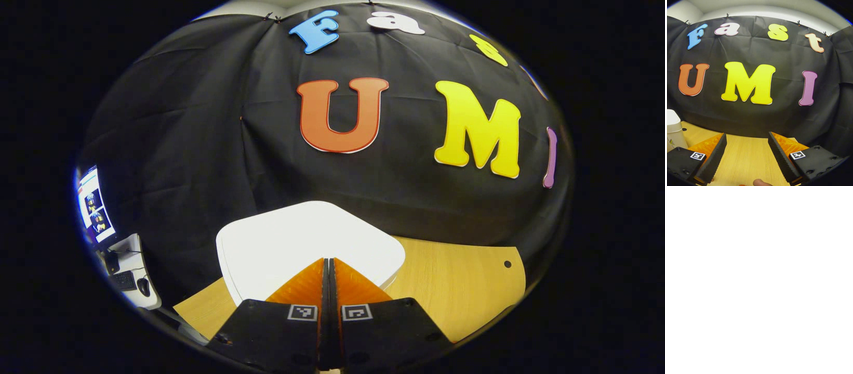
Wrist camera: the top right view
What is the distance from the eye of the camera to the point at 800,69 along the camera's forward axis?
61.4 cm

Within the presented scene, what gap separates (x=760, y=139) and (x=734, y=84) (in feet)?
1.629

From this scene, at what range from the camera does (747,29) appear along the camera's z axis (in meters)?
0.638

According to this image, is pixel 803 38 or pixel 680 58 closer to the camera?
pixel 680 58

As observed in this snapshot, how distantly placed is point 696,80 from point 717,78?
0.591ft

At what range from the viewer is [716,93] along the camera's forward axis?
0.561m

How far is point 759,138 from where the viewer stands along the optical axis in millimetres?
612

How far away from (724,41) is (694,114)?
0.728m

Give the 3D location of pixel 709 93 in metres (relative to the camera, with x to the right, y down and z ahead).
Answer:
(-0.351, 0.003, 0.557)

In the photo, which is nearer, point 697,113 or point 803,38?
point 697,113

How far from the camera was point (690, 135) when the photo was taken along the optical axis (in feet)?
1.391

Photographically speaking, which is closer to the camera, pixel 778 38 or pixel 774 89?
pixel 774 89

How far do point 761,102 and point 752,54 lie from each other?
39.0 centimetres

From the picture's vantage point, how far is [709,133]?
20.99 inches

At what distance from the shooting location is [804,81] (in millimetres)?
605

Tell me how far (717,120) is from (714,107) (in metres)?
0.114

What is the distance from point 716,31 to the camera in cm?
58.4

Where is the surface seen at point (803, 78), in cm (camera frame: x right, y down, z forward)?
(32.8, -11.9, 60.6)

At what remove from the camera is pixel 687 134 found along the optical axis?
413mm

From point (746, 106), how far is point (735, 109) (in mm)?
74

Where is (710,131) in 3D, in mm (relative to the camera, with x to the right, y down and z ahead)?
(-378, 349, 565)
